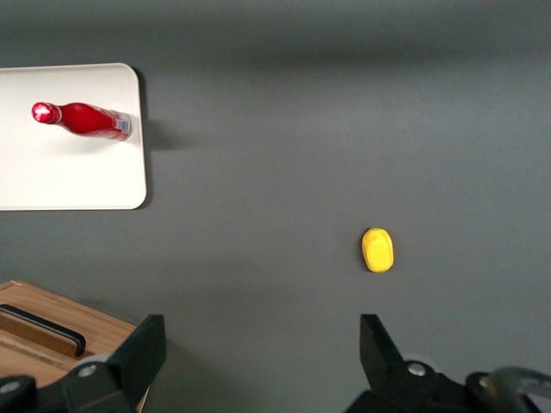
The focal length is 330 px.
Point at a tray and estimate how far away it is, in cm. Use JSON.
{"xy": [54, 168], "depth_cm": 63.3}
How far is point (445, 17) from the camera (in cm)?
54.7
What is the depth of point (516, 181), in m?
0.573
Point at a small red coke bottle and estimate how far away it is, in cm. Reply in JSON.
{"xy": [83, 120], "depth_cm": 48.7}
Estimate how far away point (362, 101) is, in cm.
57.4
